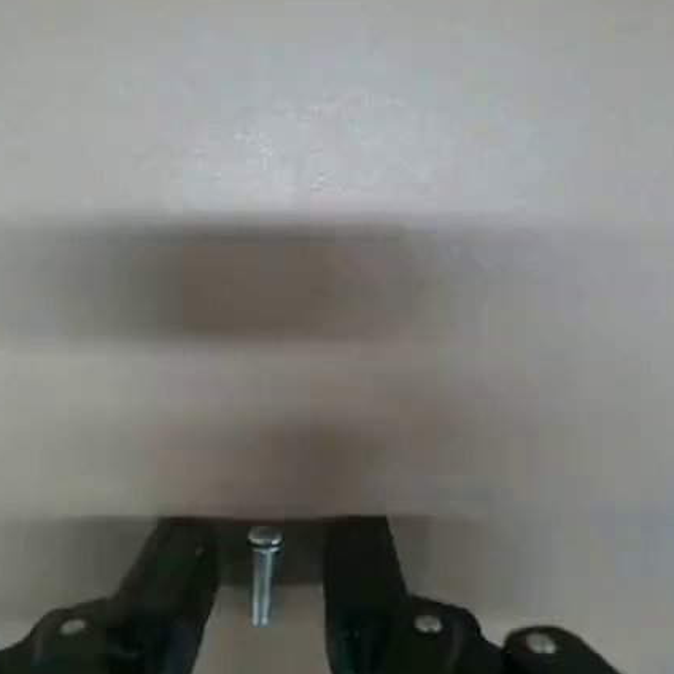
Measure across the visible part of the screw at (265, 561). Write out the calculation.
Physical size ~ 2.6 cm
Edge pixels: (265, 526), (265, 623)
Apparent size = 623 - 526 = 97 px
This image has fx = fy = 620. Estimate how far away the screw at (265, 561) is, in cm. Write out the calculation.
Distance = focal length * physical size / apparent size = 620 * 2.6 / 97 = 16.6 cm
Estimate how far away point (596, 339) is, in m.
0.15
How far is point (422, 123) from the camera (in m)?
0.14
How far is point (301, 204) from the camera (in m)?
0.14
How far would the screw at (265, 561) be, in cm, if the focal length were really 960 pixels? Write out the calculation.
Distance = focal length * physical size / apparent size = 960 * 2.6 / 97 = 25.7 cm
